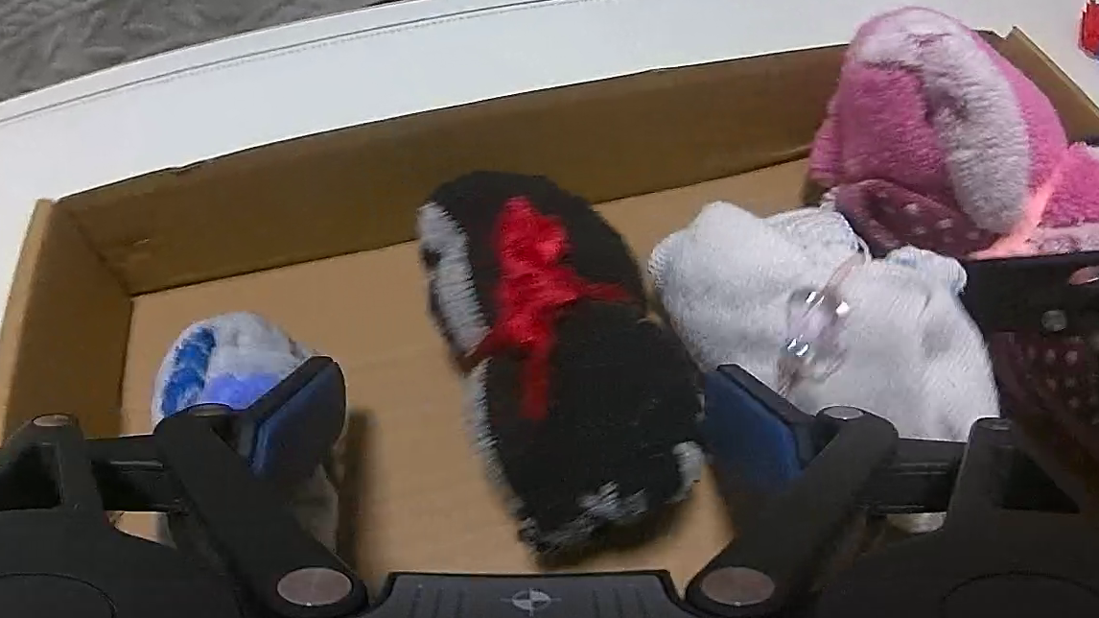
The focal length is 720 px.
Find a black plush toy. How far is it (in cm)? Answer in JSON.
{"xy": [562, 375], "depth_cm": 12.5}
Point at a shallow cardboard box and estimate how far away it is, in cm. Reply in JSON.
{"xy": [63, 289], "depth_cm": 15.8}
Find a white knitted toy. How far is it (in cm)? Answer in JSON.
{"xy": [821, 318], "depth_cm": 14.0}
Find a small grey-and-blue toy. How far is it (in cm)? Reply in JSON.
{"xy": [217, 370], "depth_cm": 14.3}
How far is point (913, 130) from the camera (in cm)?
14.7
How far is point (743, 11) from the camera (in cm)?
29.8
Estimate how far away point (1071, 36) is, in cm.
29.8
